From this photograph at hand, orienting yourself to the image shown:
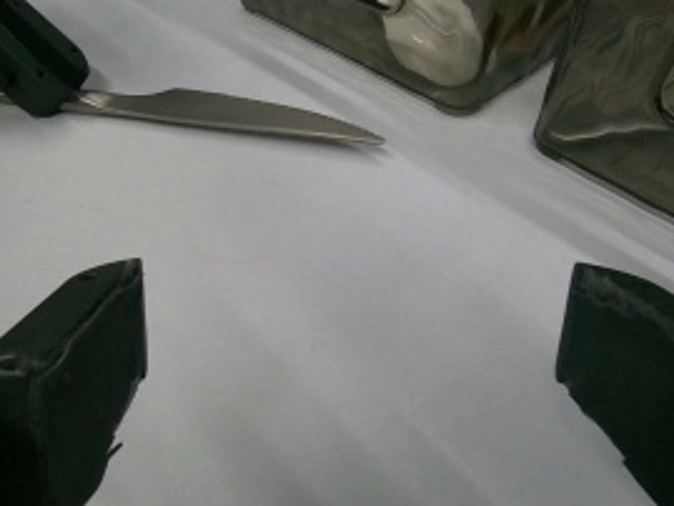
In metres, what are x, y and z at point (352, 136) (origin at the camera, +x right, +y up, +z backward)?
(0.005, 0.044, -0.205)

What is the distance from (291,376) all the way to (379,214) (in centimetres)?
6.5

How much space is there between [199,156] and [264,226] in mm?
48

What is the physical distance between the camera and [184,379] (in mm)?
145

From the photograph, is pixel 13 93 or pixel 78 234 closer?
pixel 78 234

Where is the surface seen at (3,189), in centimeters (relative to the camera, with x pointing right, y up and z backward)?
(-12.7, 2.4, -19.8)

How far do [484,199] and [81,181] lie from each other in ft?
0.482

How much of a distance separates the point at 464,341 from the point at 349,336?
31 millimetres

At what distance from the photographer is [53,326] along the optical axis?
0.220 ft

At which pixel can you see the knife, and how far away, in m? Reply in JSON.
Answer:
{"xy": [194, 108], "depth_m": 0.224}

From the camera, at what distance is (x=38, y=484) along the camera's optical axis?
60 millimetres

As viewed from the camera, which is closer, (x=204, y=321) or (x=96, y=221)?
(x=204, y=321)

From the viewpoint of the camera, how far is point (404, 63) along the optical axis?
8.66 inches

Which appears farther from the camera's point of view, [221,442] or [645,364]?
[221,442]

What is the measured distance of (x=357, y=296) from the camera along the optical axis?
16.1cm

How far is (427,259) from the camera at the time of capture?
0.170 m

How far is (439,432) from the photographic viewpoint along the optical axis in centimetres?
13.4

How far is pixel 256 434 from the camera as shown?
0.441ft
